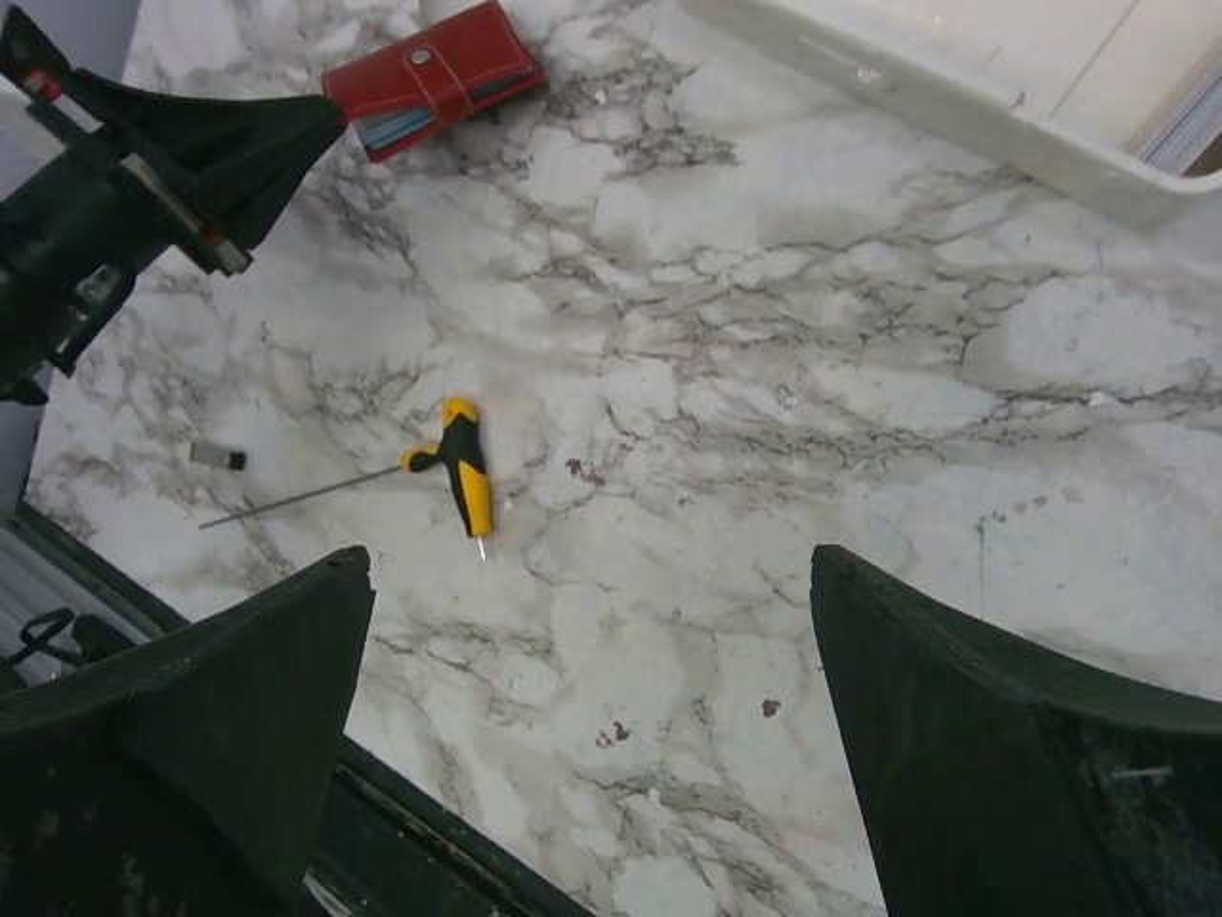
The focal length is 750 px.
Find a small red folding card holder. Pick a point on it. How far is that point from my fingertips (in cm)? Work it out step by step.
Where the fingertips would meet: pixel (587, 562), depth ≈ 14.9 cm
Small red folding card holder: pixel (464, 65), depth ≈ 38.4 cm
Ahead = object depth - fingertip depth = 38.4 - 14.9 = 23.5 cm
Right of the fingertips ≈ -7.3 cm
Down from the fingertips ≈ -22.5 cm
Straight-line distance = √(ahead² + right² + down²) = √(23.5² + (-7.3)² + (-22.5)²) = 33.3 cm
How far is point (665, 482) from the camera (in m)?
0.370
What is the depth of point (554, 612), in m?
0.395
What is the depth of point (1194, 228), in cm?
27.6
